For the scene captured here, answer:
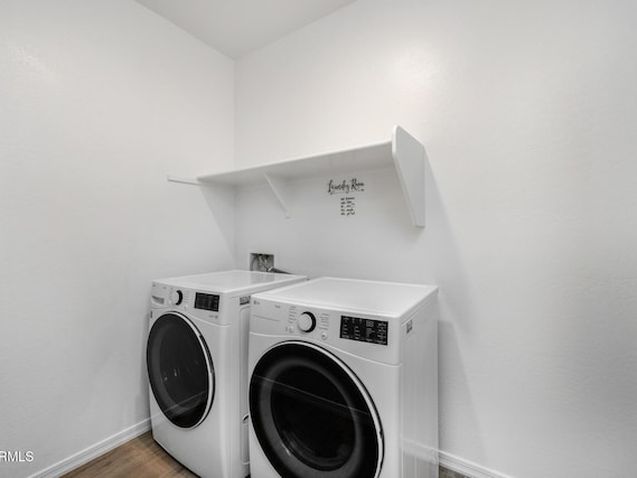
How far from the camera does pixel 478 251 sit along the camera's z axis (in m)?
1.58

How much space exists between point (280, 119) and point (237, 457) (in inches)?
77.4

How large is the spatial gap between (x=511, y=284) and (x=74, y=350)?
2123 mm

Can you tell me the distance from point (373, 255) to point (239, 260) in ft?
3.64

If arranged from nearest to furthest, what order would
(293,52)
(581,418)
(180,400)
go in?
(581,418) → (180,400) → (293,52)

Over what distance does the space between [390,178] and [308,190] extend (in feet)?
1.82

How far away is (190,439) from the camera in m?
1.60

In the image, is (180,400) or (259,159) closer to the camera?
(180,400)

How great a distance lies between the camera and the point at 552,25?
1417mm

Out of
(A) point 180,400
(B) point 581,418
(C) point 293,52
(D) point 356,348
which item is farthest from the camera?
(C) point 293,52

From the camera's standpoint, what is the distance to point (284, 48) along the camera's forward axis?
7.30 feet

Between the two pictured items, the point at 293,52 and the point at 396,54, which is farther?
the point at 293,52

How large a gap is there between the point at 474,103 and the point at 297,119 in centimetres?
106

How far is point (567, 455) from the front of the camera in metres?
1.40

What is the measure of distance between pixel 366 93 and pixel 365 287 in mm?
1089

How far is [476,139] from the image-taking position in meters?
1.58

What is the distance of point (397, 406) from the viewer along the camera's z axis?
1.06 meters

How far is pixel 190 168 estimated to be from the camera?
2.20 m

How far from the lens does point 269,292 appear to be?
1468mm

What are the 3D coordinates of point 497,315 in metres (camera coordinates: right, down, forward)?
(0.82, 0.35, 1.54)

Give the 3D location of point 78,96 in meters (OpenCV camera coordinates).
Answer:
(-1.21, -0.72, 1.66)

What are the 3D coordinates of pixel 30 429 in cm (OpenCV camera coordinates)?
(-132, 87, 149)

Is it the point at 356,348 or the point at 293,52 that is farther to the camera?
the point at 293,52
